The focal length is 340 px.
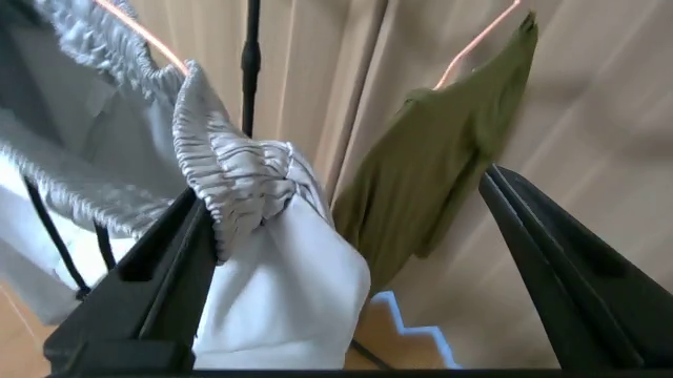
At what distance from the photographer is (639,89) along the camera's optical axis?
1.588 feet

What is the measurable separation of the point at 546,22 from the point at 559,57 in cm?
5.7

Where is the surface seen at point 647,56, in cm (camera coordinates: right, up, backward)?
(42.9, 18.3, -45.8)

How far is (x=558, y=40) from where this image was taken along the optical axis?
19.59 inches

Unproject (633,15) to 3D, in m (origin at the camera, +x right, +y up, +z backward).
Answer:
(0.395, 0.230, -0.441)

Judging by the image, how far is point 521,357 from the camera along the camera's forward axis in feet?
2.989

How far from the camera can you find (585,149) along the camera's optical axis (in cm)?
57.0

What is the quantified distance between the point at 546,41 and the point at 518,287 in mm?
548

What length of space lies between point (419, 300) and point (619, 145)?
675 mm

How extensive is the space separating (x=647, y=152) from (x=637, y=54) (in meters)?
0.162

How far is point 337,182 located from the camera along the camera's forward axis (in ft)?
3.096

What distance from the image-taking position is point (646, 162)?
535 millimetres

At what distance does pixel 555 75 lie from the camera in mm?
525

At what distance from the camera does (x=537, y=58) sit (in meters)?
0.524

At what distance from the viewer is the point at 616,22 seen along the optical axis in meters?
0.454

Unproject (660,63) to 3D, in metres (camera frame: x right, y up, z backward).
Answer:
(0.445, 0.172, -0.456)
